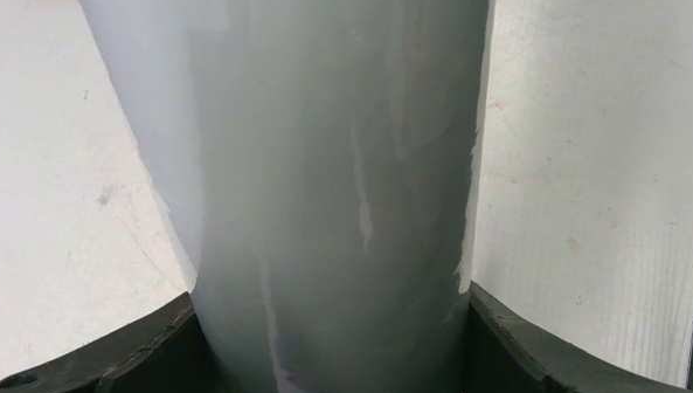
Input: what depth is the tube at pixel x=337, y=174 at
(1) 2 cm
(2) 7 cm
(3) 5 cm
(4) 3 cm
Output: (2)
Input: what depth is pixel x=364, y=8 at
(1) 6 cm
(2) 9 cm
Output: (1)
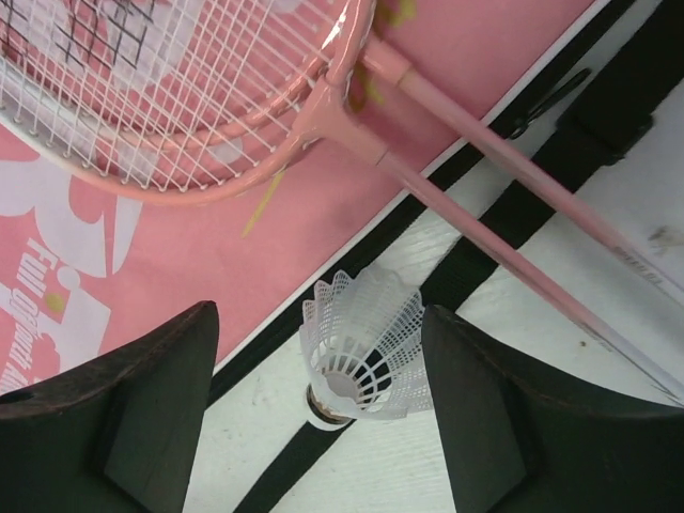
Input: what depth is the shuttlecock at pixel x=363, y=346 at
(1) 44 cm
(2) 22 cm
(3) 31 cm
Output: (2)
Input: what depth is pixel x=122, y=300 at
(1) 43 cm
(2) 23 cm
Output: (2)
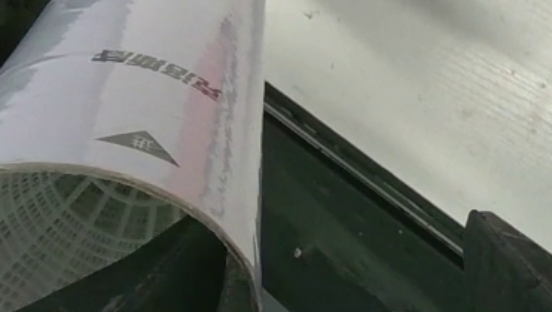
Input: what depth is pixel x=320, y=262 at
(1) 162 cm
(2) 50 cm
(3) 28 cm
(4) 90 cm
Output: (2)
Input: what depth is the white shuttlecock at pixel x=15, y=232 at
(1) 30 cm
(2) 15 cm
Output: (2)
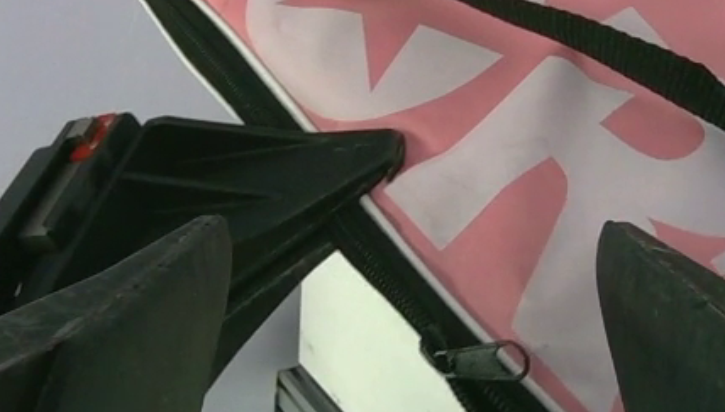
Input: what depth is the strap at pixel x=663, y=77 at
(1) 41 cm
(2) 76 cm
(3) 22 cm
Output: (3)
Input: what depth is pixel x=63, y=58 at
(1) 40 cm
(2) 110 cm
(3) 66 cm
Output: (3)
